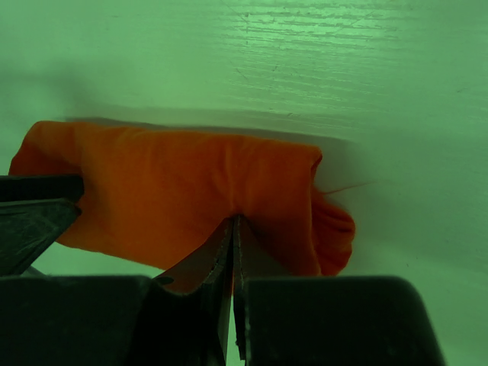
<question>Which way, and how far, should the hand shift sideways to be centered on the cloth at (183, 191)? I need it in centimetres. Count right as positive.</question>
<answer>-2.6</answer>
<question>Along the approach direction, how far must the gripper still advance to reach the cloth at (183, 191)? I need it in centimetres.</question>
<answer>1.5</answer>
